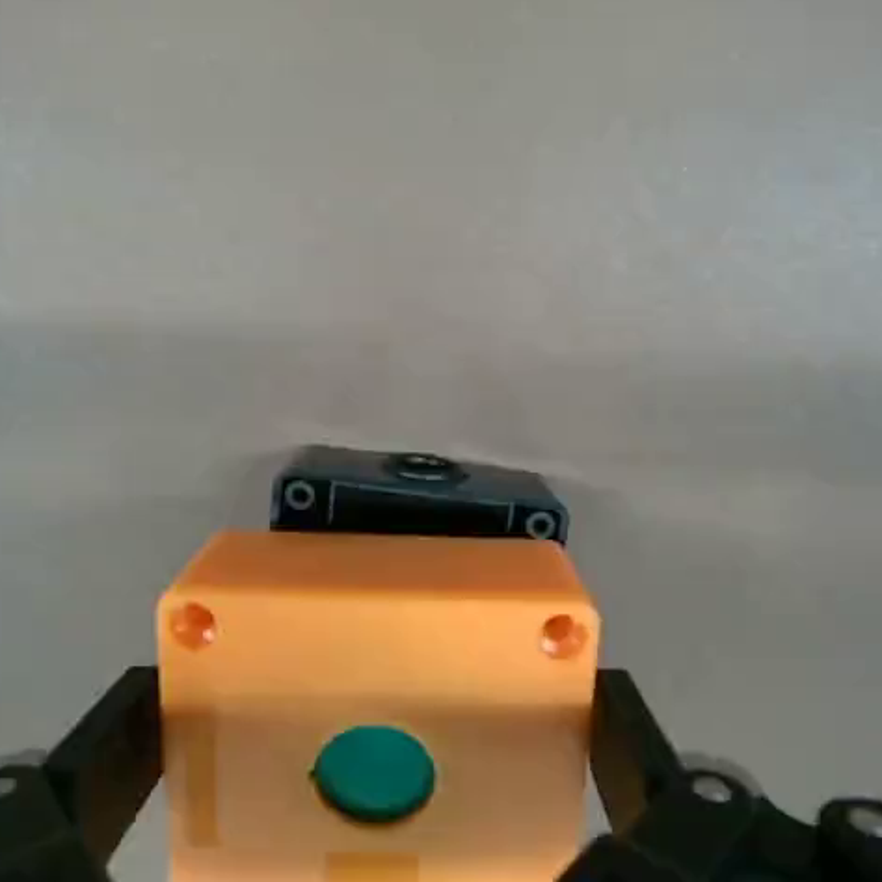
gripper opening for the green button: 2 cm
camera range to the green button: 13 cm
